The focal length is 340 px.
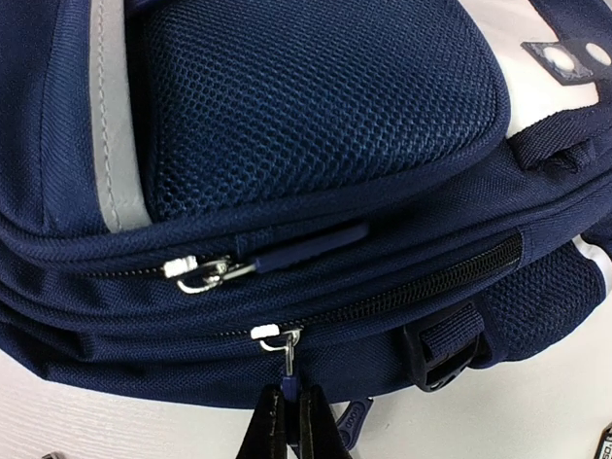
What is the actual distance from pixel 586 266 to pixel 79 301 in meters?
0.20

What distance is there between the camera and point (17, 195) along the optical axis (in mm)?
57

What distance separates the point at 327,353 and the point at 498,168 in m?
0.08

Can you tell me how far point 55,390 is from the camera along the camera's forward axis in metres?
0.12

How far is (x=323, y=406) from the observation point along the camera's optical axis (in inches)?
3.07

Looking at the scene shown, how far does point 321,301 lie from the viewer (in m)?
0.08

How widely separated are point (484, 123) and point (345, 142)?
0.04 meters

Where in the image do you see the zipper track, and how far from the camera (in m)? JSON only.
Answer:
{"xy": [413, 287], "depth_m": 0.091}

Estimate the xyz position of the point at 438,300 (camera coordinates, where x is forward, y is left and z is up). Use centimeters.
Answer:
(9.6, -4.1, -2.2)

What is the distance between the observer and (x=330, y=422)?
0.07 meters

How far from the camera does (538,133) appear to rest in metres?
0.09

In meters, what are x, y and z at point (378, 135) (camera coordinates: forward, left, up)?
(0.069, -0.016, 0.020)

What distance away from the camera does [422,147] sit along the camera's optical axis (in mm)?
70

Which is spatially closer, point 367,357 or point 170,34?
point 170,34

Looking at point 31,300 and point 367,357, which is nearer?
point 31,300

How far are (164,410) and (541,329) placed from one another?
172mm

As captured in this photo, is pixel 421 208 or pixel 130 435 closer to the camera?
pixel 421 208

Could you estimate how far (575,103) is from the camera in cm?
8.7
